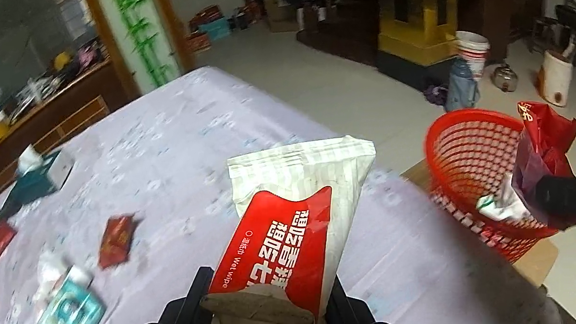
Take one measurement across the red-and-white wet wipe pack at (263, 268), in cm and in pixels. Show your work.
Real size ≈ 4.1 cm
Opposite edges: (221, 259), (332, 285)
Size in the image = √((332 - 221)² + (285 - 259)²) = 114 px
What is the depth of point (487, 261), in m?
0.204
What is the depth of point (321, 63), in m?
2.420
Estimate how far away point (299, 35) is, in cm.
300.9
